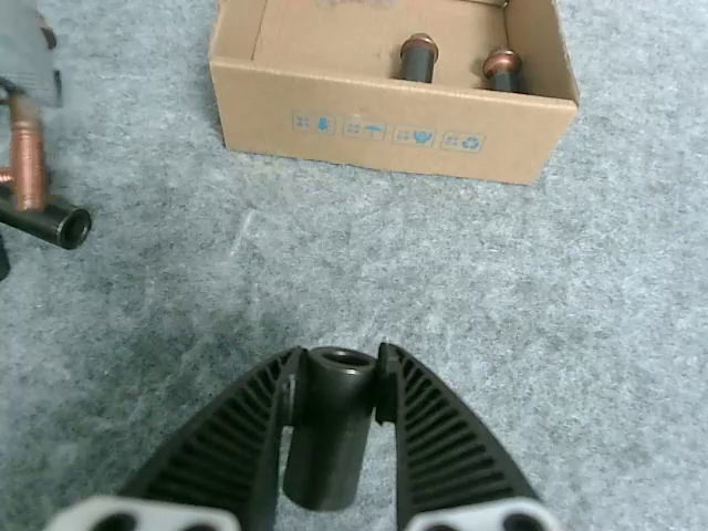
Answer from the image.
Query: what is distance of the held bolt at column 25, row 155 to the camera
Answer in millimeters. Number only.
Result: 169
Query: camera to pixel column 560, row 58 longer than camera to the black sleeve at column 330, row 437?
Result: Yes.
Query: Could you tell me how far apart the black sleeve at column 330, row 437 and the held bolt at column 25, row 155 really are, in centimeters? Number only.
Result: 14.1
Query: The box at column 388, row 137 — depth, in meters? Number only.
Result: 0.226
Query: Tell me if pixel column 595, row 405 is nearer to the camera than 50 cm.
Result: Yes.
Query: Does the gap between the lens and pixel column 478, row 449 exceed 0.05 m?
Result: Yes.
